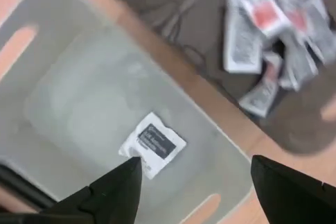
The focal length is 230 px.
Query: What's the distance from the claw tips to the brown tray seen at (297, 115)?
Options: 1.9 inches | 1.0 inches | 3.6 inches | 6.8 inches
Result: 6.8 inches
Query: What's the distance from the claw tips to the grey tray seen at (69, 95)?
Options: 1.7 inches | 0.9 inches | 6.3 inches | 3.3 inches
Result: 6.3 inches
